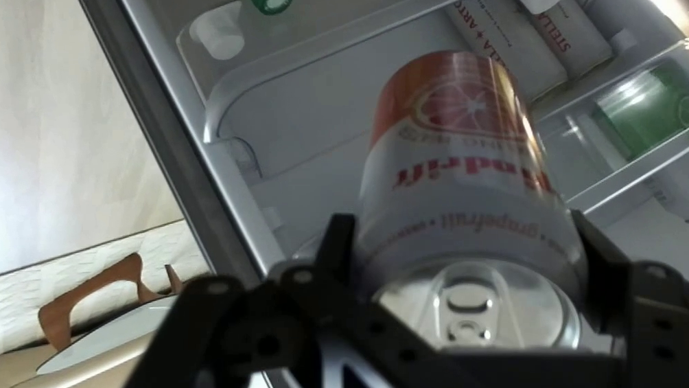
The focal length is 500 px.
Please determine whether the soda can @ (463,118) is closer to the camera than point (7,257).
yes

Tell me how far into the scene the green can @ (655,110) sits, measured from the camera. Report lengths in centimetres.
38.1

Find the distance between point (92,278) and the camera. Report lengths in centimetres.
310.6

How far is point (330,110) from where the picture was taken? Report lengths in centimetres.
46.7

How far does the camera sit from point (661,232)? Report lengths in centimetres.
38.9

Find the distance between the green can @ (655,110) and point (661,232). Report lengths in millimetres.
96

